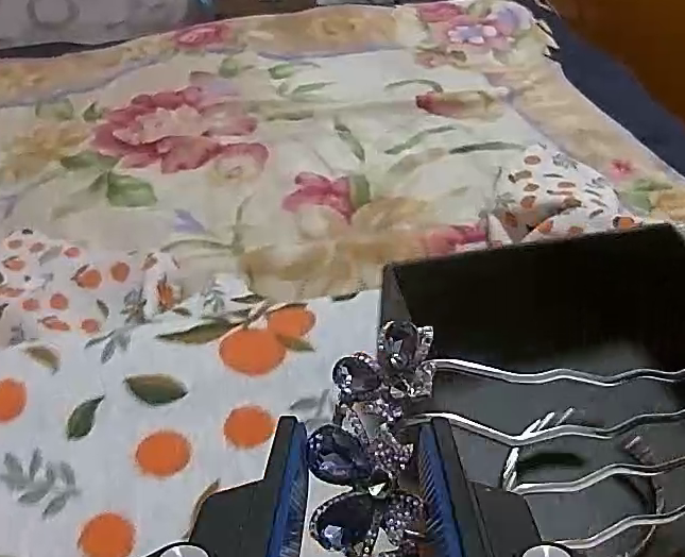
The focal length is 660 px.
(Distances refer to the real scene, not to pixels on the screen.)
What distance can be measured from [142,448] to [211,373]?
43mm

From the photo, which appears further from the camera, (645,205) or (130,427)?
(645,205)

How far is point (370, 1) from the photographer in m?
1.958

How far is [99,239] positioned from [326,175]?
0.310 m

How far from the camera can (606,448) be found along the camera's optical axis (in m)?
0.232

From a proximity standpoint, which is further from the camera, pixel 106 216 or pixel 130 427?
pixel 106 216

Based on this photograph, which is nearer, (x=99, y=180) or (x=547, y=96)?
(x=99, y=180)

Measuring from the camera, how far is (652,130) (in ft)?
3.297

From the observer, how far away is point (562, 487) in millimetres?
219

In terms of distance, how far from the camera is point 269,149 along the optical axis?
92.5 centimetres

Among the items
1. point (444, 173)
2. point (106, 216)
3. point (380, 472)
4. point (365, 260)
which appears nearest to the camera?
point (380, 472)

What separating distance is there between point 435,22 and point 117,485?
1.260 m

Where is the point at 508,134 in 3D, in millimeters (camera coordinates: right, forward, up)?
(255, 971, 222)

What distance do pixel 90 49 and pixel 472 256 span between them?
1.224 meters

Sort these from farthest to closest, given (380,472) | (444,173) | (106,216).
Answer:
(444,173) > (106,216) > (380,472)

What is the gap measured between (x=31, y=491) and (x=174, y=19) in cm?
192.0

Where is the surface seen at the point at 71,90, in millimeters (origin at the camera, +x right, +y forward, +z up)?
(-500, 1097, 343)

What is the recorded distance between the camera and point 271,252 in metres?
0.742

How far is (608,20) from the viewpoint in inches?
70.53

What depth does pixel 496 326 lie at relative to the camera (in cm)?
25.4

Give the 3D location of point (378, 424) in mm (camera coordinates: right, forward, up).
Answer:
(7, 123, -28)

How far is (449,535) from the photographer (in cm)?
8.8

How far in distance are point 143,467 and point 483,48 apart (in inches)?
46.55
